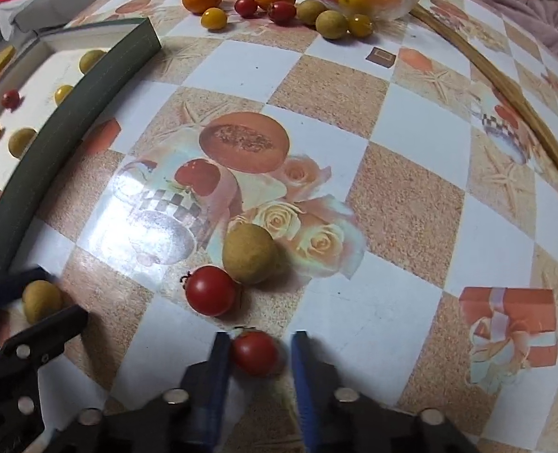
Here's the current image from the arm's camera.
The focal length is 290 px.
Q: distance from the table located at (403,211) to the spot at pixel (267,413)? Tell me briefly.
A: 121 millimeters
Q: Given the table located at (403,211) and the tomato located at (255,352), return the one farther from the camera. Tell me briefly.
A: The table is more distant.
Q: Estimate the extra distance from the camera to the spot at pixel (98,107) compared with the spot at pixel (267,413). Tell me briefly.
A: Approximately 62 millimeters.
